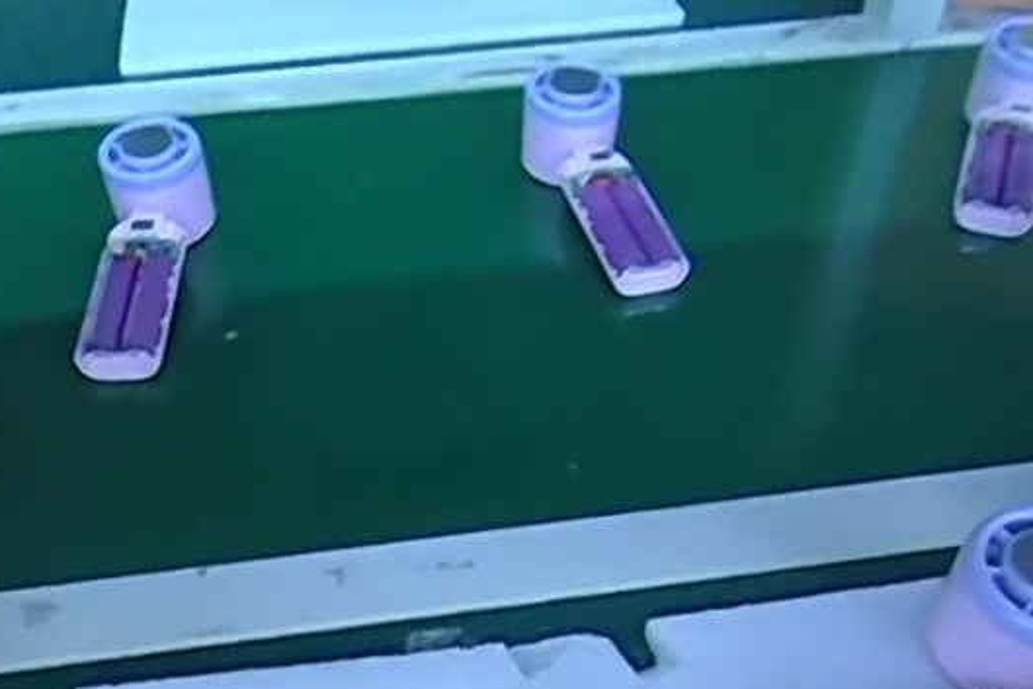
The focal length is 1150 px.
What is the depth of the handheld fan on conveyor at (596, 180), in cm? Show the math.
Endpoints: (547, 65), (639, 297)
True size ≈ 14.2 cm
Size in the image = √((639 − 547)² + (297 − 65)²) = 250 px
Depth = focal length × true size ÷ size in the image = 1150 × 14.2 ÷ 250 = 65.3 cm
